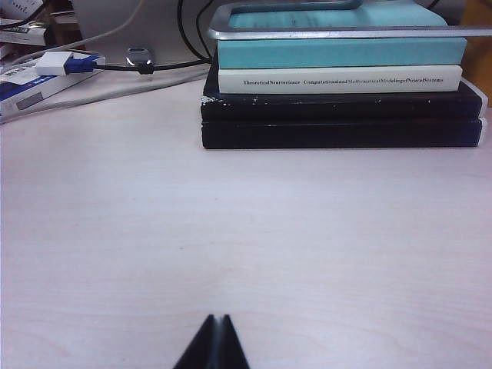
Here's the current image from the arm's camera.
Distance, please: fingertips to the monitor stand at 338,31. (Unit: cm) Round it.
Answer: Approximately 34 cm
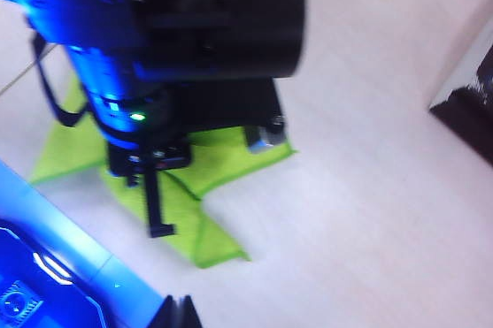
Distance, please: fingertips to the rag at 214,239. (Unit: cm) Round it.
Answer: Approximately 27 cm
